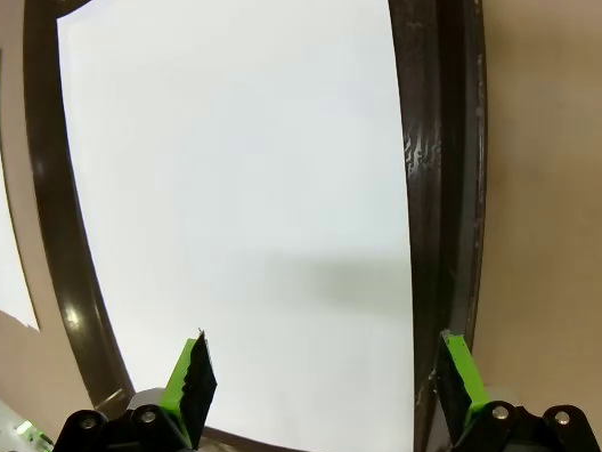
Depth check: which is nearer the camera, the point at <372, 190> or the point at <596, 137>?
point at <596, 137>
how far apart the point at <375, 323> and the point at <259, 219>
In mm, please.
79
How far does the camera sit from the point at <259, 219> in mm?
212
